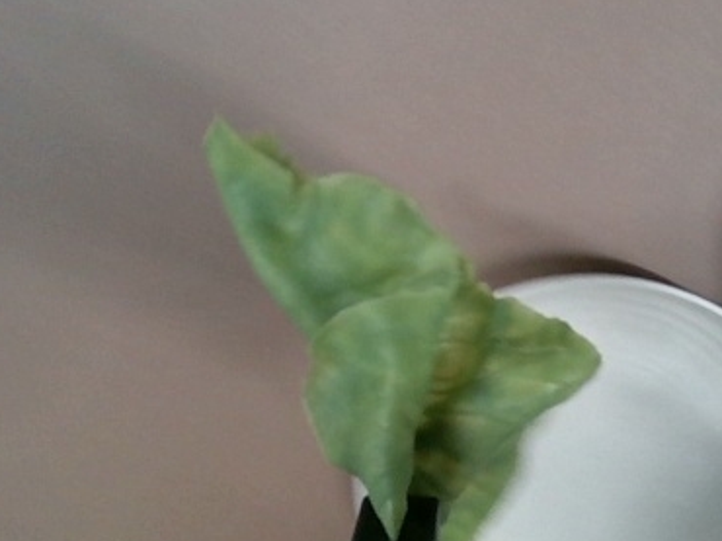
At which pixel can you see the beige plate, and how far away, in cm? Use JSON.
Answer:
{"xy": [676, 483], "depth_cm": 31.7}

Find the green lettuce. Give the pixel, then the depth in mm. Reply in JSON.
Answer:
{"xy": [383, 327], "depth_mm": 139}

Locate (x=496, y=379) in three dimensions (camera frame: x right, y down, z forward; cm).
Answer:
(2.8, 2.2, 15.1)

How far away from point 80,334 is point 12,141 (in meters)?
0.091

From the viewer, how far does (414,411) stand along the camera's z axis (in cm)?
13.9

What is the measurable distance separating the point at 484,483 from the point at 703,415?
7.53 inches

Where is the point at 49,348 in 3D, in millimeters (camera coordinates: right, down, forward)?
(-146, 37, 374)

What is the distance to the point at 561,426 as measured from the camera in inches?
12.59

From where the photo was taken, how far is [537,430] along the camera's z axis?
12.69 inches

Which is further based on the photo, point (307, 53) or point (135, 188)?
point (135, 188)

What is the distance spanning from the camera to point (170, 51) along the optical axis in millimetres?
325

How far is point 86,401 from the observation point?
1.239 ft

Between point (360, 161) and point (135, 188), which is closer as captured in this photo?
point (360, 161)

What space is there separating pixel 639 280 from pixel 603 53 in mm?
90

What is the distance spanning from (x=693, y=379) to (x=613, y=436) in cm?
4.2

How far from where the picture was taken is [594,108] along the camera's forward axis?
11.60 inches

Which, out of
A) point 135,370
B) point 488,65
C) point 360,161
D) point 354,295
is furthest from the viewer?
point 135,370

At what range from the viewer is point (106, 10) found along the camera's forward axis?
32.6cm

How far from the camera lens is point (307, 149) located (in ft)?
1.061
